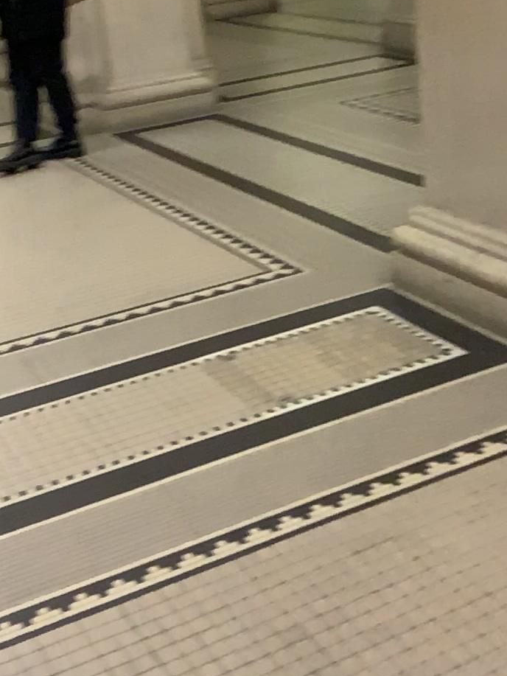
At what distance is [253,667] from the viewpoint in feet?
7.20

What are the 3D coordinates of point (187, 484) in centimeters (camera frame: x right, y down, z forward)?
(-16, 35, 283)

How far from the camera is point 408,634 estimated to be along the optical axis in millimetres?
2245

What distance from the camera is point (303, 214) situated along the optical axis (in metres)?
4.71

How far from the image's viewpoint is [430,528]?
256cm

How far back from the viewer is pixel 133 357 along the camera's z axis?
3.57 m

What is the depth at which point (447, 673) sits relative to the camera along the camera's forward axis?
213 cm

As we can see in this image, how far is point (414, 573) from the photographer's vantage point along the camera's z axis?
242 centimetres

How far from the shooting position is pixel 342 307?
3777 millimetres

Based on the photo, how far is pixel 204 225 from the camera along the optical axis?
15.4 ft
